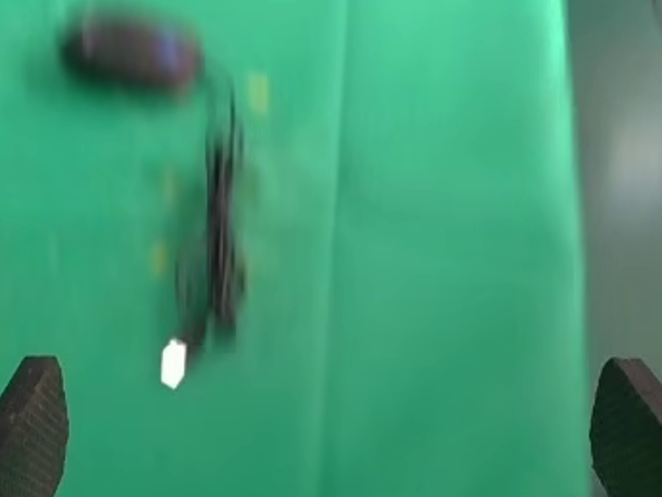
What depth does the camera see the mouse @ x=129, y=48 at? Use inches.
Depth: 20.2 inches.
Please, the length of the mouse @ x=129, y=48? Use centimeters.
Roughly 8.9 centimeters.
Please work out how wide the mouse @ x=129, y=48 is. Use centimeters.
4.9 centimeters wide.
